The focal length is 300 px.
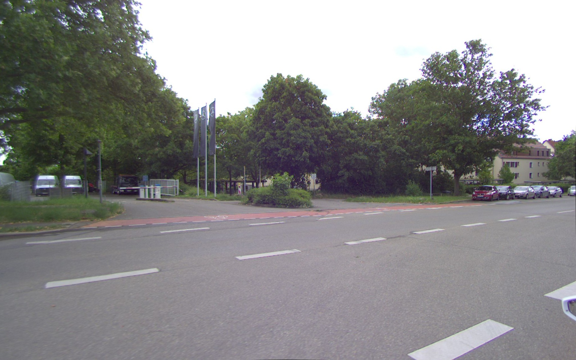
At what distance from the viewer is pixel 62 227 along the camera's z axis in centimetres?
911

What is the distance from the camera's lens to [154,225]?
993cm

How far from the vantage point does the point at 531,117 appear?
27.9 metres

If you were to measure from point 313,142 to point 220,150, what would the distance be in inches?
1123

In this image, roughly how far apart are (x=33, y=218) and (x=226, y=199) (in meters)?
13.4

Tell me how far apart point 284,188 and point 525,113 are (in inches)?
998

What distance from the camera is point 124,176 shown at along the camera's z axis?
1619 inches

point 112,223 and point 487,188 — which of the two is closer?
point 112,223

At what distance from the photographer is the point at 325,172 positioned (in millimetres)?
31056

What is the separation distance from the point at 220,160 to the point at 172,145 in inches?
315

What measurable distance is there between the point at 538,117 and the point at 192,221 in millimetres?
32383

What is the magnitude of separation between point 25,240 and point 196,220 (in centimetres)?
484

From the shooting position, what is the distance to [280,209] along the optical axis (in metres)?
15.5

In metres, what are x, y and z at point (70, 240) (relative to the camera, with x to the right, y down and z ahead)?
(-5.47, 1.40, 7.36)

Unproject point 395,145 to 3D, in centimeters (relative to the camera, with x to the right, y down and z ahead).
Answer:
(1151, -391, 3233)

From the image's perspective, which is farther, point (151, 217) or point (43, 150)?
point (43, 150)

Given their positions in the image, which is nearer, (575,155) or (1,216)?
(1,216)

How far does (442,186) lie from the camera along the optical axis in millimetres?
43539

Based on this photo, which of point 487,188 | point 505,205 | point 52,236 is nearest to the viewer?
point 52,236

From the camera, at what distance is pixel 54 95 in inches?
396

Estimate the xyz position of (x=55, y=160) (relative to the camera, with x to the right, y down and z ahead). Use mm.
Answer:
(-18757, -1709, 23593)

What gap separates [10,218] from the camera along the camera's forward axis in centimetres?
1024

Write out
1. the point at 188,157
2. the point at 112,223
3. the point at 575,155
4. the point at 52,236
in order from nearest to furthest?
the point at 52,236
the point at 112,223
the point at 188,157
the point at 575,155
